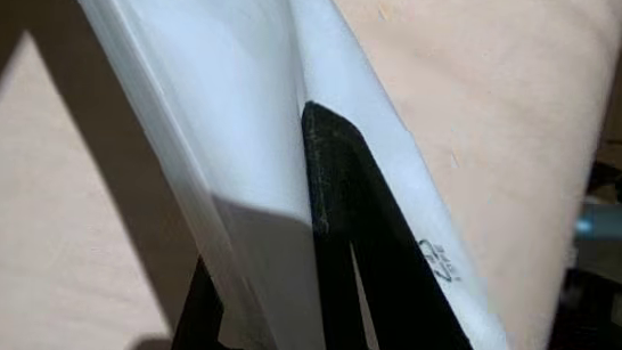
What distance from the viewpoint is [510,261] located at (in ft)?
0.823

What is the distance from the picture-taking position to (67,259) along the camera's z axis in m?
0.227

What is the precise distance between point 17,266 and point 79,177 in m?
0.034

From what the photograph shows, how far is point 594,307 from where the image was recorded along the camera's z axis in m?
0.831

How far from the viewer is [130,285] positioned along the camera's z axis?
0.228 metres

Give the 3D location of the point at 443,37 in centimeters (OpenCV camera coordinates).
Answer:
(4.6, -4.9, 26.9)

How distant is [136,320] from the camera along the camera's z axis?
22.5cm

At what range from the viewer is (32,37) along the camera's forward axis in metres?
0.244

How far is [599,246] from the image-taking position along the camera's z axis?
80.2 centimetres

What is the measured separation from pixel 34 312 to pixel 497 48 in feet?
0.594

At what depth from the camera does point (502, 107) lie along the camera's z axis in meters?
0.265

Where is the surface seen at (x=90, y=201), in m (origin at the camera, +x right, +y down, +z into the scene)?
(-0.071, 0.008, 0.232)

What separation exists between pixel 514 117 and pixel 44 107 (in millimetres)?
160

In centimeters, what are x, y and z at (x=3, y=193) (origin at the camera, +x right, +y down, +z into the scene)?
(-9.8, 0.6, 22.9)

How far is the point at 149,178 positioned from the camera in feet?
0.780
